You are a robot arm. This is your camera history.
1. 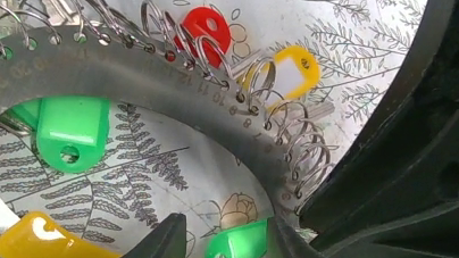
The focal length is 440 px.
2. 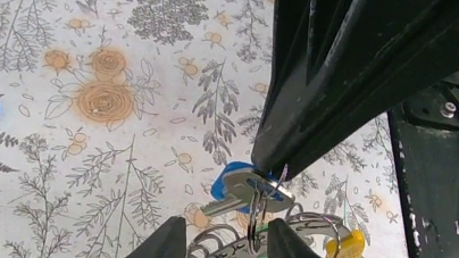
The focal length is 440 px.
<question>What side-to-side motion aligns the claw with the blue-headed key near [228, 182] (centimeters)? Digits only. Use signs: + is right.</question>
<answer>0.2</answer>
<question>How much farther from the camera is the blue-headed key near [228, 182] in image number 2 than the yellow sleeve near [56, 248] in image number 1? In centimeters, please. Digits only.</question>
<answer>2.6</answer>
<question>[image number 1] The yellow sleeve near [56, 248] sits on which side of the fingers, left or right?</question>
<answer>left</answer>
